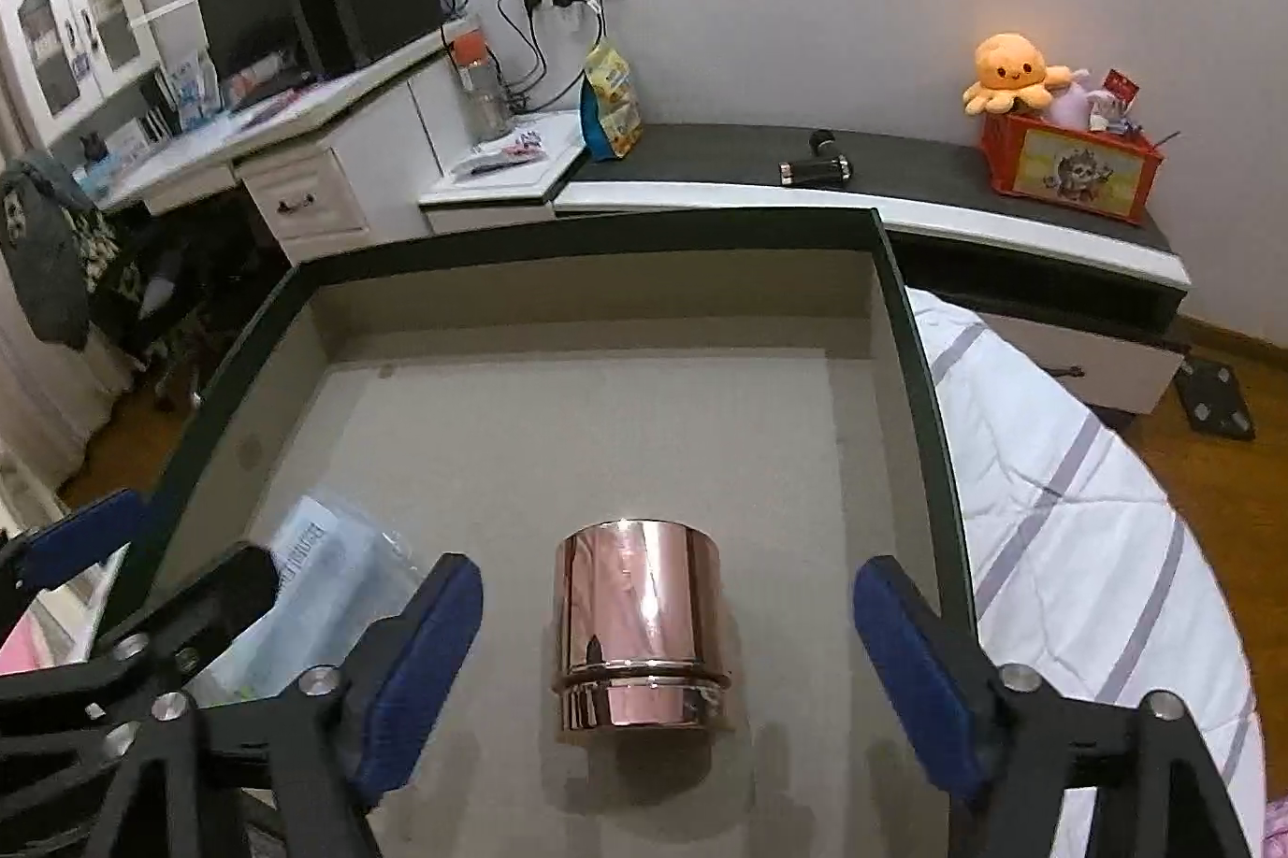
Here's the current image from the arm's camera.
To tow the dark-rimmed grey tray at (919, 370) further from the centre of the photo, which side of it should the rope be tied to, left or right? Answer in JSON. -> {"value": "right"}
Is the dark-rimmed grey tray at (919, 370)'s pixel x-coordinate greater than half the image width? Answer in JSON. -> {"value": "yes"}
